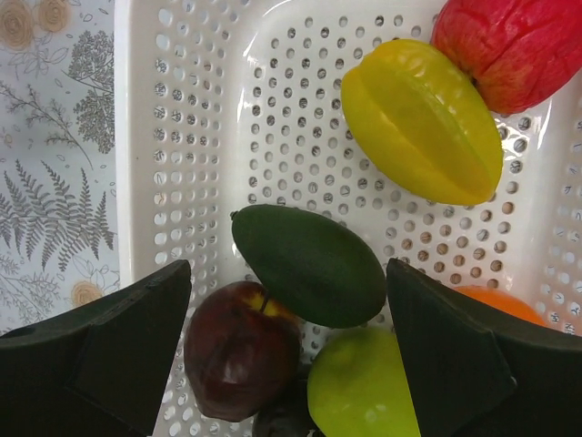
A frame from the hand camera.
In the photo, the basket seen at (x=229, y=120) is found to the left of the gripper.
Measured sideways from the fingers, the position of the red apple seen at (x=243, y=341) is 2.5 cm left.
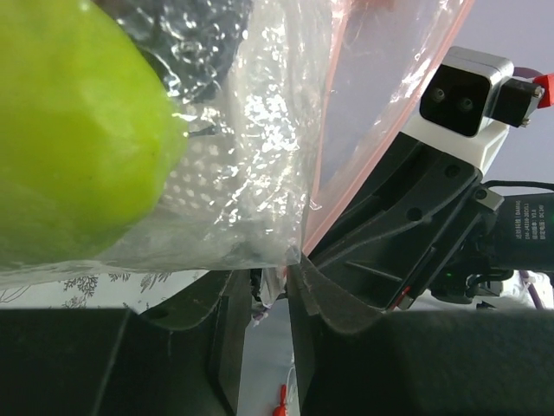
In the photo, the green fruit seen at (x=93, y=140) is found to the left of the gripper.
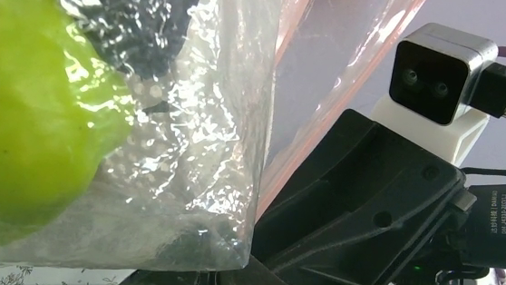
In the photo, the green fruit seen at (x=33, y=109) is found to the left of the gripper.
